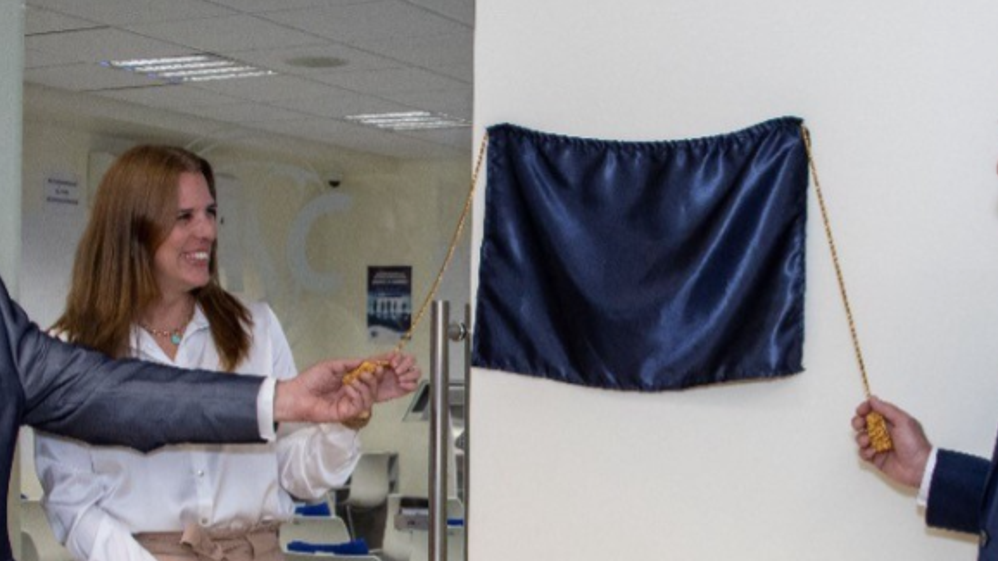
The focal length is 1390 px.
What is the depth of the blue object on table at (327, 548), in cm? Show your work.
Endpoints: (286, 547), (368, 548)
Actual size: about 18.3 cm
Size in the image = sqrt((368 - 286)^2 + (548 - 547)^2) = 82 px
Distance = focal length * actual size / size in the image = 1390 * 18.3 / 82 = 310.2 cm
